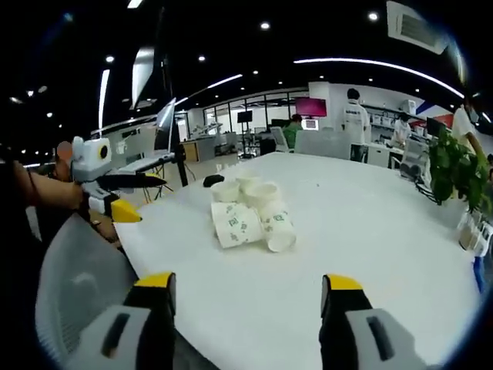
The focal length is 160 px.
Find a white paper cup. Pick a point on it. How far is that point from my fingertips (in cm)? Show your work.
Where the fingertips would meet: at (261, 262), depth ≈ 12.8 cm
White paper cup: at (259, 194), depth ≈ 34.5 cm
Forward = object depth − fingertip depth = 34.5 − 12.8 = 21.7 cm
Right of the fingertips ≈ 1.3 cm
Down from the fingertips ≈ -6.0 cm
Straight-line distance = √(forward² + right² + down²) = √(21.7² + 1.3² + (-6.0)²) = 22.6 cm
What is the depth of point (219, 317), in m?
0.178
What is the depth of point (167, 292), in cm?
7.3
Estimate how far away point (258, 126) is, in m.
5.102
